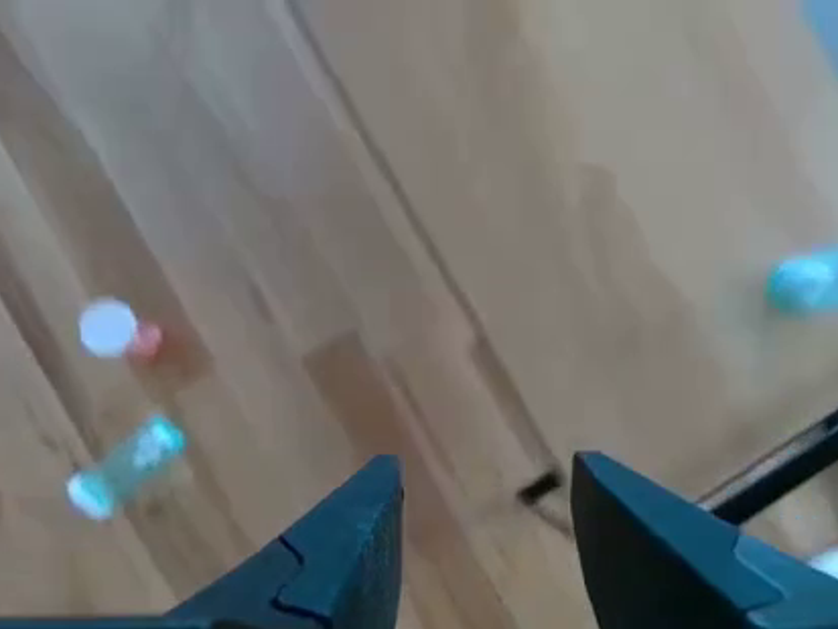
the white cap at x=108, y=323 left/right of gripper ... left
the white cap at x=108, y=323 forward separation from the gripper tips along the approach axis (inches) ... 8.5
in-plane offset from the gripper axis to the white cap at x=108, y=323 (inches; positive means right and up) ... (-6.9, -1.5)
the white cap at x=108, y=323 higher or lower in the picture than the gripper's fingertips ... higher
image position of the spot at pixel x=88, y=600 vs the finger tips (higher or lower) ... lower
